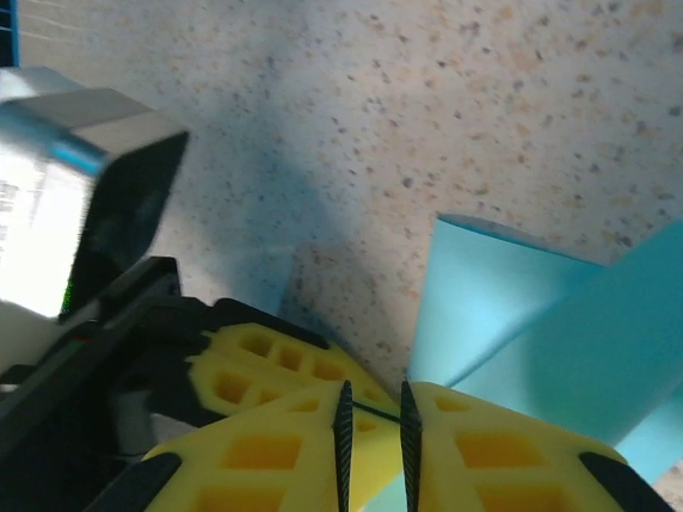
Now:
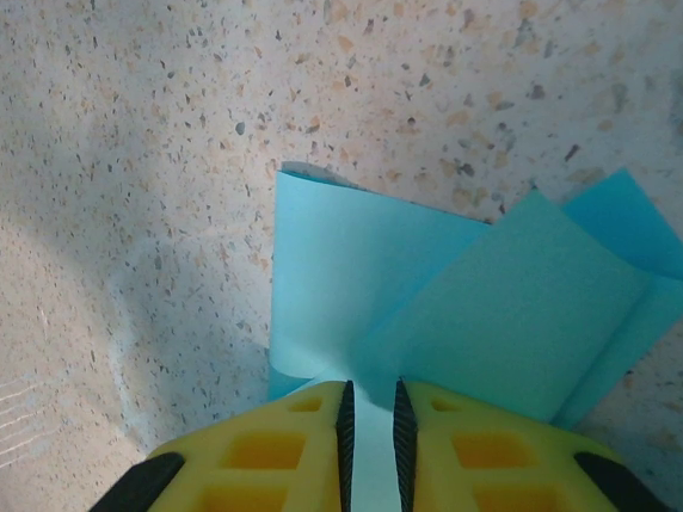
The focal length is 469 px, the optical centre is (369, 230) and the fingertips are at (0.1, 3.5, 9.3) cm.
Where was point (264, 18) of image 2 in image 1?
[446, 100]
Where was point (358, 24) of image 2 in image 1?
[537, 117]
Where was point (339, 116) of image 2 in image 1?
[509, 185]
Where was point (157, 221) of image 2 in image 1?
[304, 248]
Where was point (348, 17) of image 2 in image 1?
[528, 111]
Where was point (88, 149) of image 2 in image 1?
[241, 180]
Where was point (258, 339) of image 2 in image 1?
[397, 359]
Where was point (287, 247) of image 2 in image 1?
[436, 284]
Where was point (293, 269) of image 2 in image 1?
[439, 302]
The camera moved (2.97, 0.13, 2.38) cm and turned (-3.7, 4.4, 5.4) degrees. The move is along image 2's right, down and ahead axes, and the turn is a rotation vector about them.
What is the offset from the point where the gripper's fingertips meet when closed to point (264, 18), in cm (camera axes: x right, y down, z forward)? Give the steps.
Same point in image 1: (446, 100)
Lens distortion: small
Without the rotation = (446, 100) rotated by (3.7, -4.4, -5.4) degrees = (397, 63)
Disparity in x = 397 - 264 = 133 px
Pixels from centre = 397 - 369 = 28 px
Depth = (focal length * move right - pixels from centre * move ahead) / disparity = (469 * 2.97 - 28 * 2.38) / 133 = (1392.93 - 66.64) / 133 = 1326.29 / 133 = 10.0 cm
Right of the camera = (x - centre x) * depth / focal length = (264 - 369) * 10.0 / 469 = -2.2 cm
Down from the camera = (y - centre y) * depth / focal length = (18 - 230) * 10.0 / 469 = -4.5 cm
From the fingertips = (right, down, depth) - fingertips = (-2.2, -4.5, 10.0) - (0.1, 3.5, 9.3) = (-2.3, -8.0, 0.7) cm
Between the fingers? no
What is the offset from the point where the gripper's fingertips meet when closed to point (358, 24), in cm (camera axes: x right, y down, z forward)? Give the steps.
Same point in image 1: (537, 117)
Lens distortion: small
Without the rotation = (537, 117) rotated by (3.7, -4.4, -5.4) degrees = (488, 74)
Disparity in x = 488 - 358 = 130 px
Pixels from centre = 488 - 369 = 119 px
Depth = (focal length * move right - pixels from centre * move ahead) / disparity = (469 * 2.97 - 119 * 2.38) / 130 = (1392.93 - 283.22) / 130 = 1109.71 / 130 = 8.5 cm
Right of the camera = (x - centre x) * depth / focal length = (358 - 369) * 8.5 / 469 = -0.2 cm
Down from the camera = (y - centre y) * depth / focal length = (24 - 230) * 8.5 / 469 = -3.7 cm
From the fingertips = (right, down, depth) - fingertips = (-0.2, -3.7, 8.5) - (0.1, 3.5, 9.3) = (-0.3, -7.2, -0.8) cm
Between the fingers? no
